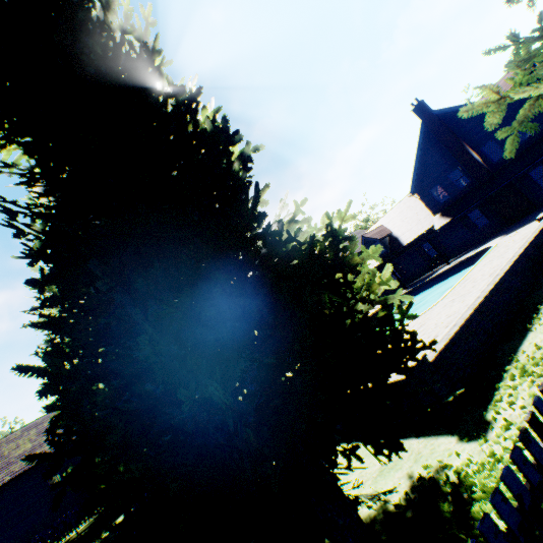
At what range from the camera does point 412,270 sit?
3347 cm

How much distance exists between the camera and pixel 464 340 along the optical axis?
7.27 m

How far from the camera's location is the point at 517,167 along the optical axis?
23.5 meters

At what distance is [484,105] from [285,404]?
11.5 ft

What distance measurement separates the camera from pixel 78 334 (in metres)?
5.17

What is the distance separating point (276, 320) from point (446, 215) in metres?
29.3

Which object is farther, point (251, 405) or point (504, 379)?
point (504, 379)

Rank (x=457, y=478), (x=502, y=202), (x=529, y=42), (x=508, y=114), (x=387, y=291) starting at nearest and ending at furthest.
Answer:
1. (x=529, y=42)
2. (x=457, y=478)
3. (x=508, y=114)
4. (x=502, y=202)
5. (x=387, y=291)

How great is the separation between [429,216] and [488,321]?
2573 centimetres

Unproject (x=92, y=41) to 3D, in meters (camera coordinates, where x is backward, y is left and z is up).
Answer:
(-5.13, 2.96, 3.78)

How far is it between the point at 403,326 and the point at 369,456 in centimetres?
421

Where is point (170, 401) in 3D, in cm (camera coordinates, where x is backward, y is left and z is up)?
(-365, 114, -144)

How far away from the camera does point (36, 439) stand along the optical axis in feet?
104

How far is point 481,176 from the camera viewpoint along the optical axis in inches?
1005

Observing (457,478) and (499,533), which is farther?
(457,478)

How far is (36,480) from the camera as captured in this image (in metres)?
28.8

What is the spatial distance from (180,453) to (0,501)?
36.5 m

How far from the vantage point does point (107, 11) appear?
526 centimetres

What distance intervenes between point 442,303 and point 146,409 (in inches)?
574

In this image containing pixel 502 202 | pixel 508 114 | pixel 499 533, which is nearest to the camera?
pixel 499 533

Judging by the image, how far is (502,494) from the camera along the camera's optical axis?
2026mm

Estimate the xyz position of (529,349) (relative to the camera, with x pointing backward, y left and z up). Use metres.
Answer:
(-6.51, -4.97, -1.50)

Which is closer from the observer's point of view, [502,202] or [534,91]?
[534,91]
